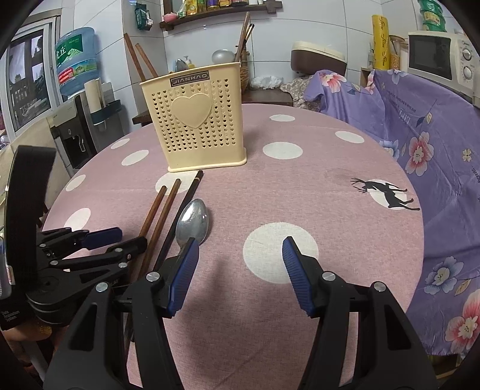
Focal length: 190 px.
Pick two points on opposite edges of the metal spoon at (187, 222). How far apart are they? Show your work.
Physical span ≈ 3.4 cm
Opposite edges: (176, 225), (208, 219)
Apparent span = √((208 - 176)² + (225 - 219)²) = 33 px
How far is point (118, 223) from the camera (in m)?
0.209
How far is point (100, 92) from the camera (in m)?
0.590
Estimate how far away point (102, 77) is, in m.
0.690
